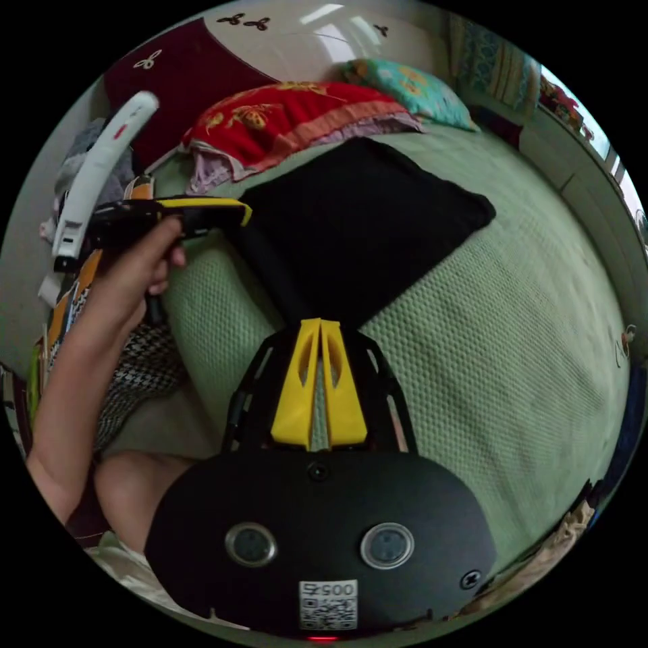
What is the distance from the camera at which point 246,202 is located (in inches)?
9.89

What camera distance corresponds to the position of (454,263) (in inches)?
7.83

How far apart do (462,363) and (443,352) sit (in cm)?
2.6

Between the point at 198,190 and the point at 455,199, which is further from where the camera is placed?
the point at 198,190

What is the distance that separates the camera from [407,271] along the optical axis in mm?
200

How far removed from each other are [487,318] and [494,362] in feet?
0.17

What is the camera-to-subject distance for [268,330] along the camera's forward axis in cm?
20.7

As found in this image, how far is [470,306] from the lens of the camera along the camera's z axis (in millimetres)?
183

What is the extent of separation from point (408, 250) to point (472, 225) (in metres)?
0.13

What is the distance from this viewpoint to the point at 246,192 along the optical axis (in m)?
0.26

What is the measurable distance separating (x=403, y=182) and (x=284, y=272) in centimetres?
23.6

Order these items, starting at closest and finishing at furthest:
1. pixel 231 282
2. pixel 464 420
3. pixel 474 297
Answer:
pixel 464 420
pixel 474 297
pixel 231 282

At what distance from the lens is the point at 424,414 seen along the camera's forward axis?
16.4 cm

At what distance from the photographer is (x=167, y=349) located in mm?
496

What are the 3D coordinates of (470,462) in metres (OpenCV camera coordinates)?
(0.161, 0.149, 0.140)

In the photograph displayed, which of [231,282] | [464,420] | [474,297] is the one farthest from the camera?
[231,282]

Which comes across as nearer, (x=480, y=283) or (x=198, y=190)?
(x=480, y=283)

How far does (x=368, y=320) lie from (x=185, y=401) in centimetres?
91.7

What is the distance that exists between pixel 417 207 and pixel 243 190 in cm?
29.5

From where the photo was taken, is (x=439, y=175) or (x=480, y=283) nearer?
(x=480, y=283)

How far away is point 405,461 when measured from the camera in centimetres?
4.5

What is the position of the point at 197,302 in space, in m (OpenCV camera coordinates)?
(-0.182, -0.036, 0.225)

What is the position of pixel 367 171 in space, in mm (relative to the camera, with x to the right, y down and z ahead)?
(66, -255, 240)
